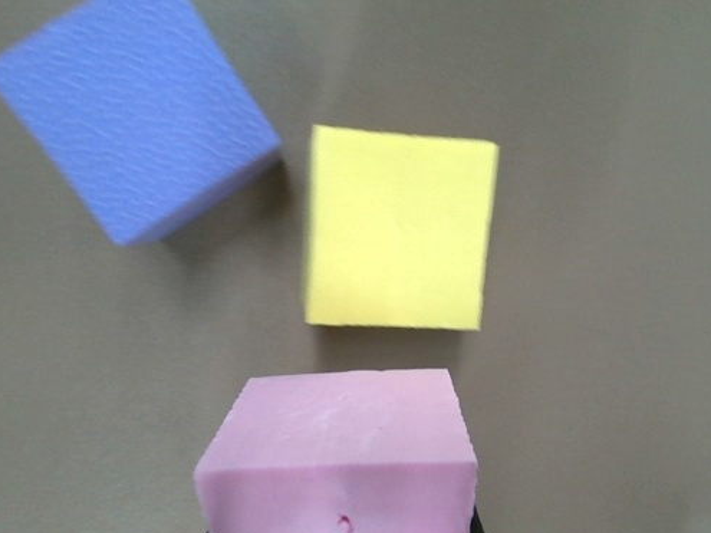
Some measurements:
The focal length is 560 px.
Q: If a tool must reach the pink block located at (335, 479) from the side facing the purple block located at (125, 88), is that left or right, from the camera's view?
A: Left
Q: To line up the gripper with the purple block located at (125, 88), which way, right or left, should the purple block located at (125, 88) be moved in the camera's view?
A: Right
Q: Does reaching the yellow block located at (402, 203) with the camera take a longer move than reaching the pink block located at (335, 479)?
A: Yes
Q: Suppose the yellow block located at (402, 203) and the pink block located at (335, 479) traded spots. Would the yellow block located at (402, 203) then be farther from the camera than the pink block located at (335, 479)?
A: No
